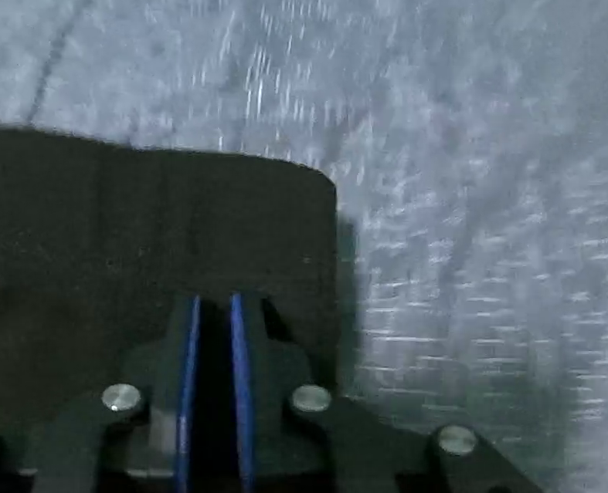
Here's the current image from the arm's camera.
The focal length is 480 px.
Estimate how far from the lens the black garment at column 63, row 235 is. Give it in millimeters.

137 mm

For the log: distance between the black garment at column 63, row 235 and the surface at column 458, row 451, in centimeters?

12.8 cm

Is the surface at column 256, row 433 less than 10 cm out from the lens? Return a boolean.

true

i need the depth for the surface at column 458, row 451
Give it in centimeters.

7.1 cm

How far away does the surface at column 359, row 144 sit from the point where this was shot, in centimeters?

20.7 cm

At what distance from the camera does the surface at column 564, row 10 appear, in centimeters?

25.0 cm

